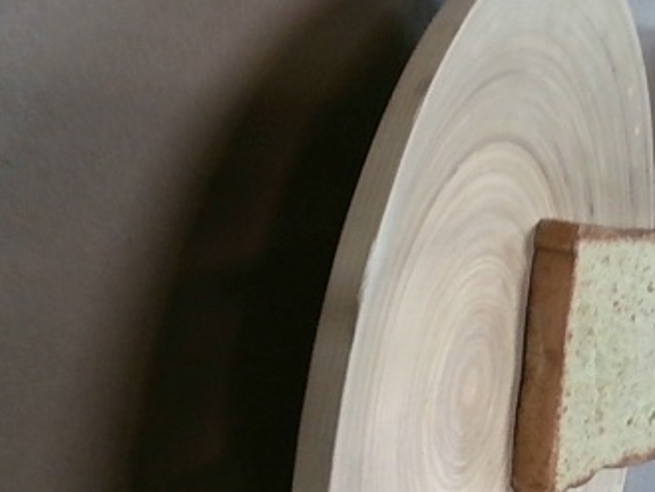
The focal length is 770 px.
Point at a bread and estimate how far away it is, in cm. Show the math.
Position in the image: (622, 303)
Opposite edges: (606, 467), (629, 229)
Size in the image = √((629 - 606)² + (467 - 229)²) = 239 px
Actual size ≈ 9.8 cm
Depth = focal length × actual size / size in the image = 770 × 9.8 / 239 = 31.6 cm
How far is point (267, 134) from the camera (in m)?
0.18
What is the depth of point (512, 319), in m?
0.27
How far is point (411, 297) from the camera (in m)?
0.19
